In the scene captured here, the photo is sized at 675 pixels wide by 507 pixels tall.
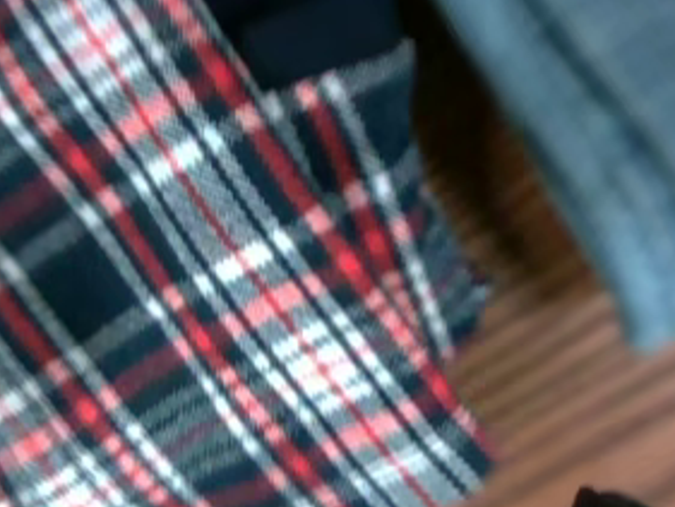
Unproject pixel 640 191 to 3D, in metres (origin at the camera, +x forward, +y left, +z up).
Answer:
(0.171, -0.061, 0.013)

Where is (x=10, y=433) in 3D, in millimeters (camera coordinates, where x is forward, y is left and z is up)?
(187, 82, -46)

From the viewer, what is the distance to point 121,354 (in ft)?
0.593

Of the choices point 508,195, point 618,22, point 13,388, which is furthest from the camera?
point 508,195

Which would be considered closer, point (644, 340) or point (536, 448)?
point (644, 340)

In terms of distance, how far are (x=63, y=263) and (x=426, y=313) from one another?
0.087 metres

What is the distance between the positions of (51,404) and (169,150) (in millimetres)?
70

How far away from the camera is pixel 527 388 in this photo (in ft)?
0.755

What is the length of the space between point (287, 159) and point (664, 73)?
7.6 cm

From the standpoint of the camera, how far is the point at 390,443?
18.7cm

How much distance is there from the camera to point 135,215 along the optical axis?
17.3 cm

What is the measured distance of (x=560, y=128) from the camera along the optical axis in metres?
0.170

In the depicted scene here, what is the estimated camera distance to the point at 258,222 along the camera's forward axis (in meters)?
0.171

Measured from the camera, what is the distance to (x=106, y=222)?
0.570ft

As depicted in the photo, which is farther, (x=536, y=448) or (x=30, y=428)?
(x=536, y=448)

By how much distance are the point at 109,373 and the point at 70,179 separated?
0.048 m

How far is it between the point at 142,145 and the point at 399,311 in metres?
0.069

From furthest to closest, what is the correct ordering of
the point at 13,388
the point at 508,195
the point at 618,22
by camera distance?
the point at 508,195 → the point at 13,388 → the point at 618,22

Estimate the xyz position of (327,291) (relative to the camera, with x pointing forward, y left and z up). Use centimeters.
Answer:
(17.5, 0.3, -0.8)

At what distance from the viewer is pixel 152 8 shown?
0.165 meters

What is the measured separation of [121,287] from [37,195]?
0.029 m

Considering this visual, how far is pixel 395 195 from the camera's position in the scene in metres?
0.182

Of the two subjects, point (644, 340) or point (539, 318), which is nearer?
point (644, 340)
